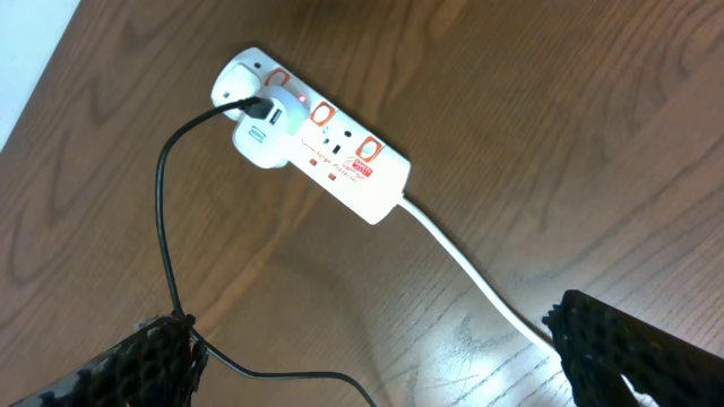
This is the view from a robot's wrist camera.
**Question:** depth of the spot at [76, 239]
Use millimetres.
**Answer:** 435 mm

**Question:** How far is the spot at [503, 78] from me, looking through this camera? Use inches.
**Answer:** 12.8 in

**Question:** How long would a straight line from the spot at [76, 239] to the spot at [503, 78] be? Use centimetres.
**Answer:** 50.4 cm

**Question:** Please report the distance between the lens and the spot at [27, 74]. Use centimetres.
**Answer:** 41.6 cm

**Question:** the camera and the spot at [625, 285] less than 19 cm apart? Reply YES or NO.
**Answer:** NO

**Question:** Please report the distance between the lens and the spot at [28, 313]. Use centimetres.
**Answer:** 45.8 cm

